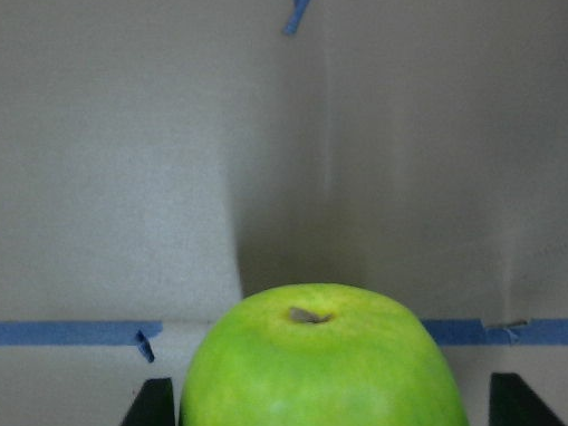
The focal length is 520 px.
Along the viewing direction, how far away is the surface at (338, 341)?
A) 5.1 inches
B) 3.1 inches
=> A) 5.1 inches
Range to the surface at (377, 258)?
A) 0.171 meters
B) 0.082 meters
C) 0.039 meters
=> A) 0.171 meters
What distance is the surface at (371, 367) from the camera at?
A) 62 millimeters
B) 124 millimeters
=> B) 124 millimeters
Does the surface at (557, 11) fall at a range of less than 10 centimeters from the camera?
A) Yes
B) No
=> B) No
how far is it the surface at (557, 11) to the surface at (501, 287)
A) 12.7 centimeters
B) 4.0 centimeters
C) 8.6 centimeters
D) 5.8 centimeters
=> C) 8.6 centimeters
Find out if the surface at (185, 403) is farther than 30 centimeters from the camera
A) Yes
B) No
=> B) No
